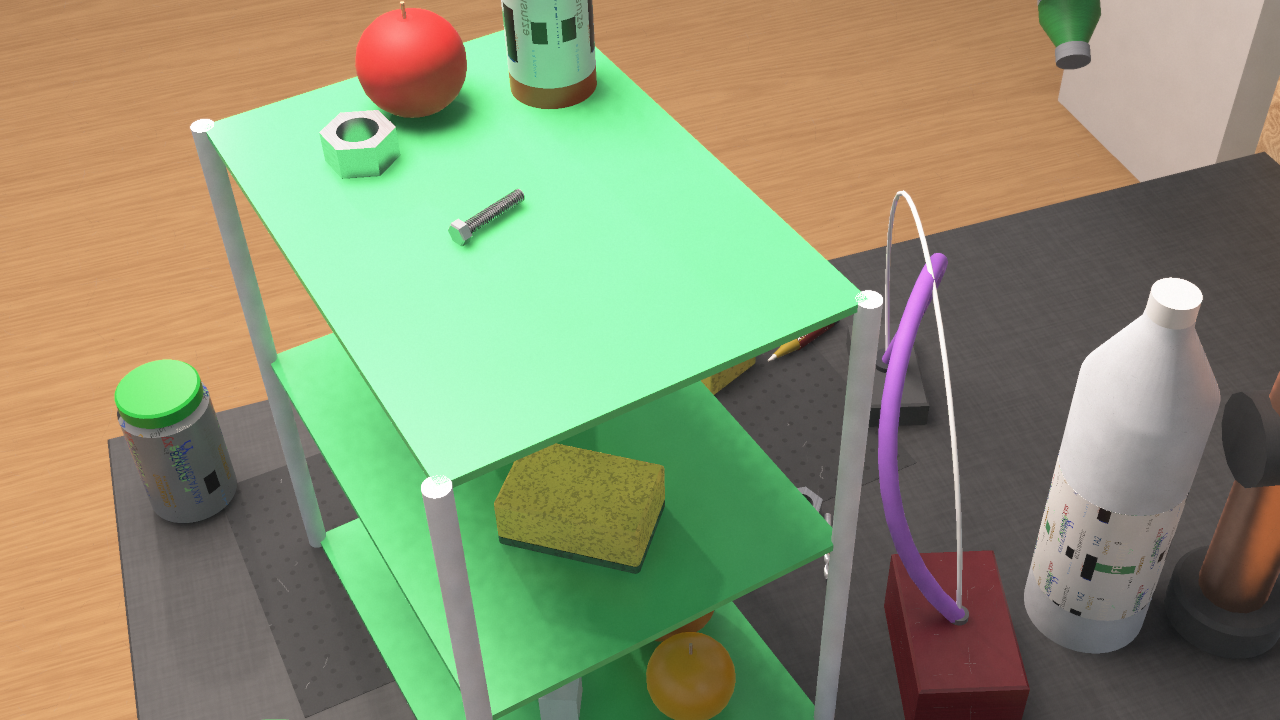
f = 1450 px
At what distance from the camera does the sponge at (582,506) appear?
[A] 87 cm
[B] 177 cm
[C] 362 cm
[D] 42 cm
A
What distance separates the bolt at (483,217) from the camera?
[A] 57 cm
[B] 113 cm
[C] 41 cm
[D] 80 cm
D
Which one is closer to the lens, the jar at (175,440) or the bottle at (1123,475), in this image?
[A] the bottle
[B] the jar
A
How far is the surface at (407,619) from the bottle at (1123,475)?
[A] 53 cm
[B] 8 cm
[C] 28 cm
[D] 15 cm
A
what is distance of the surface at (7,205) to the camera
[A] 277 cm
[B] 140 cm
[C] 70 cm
A
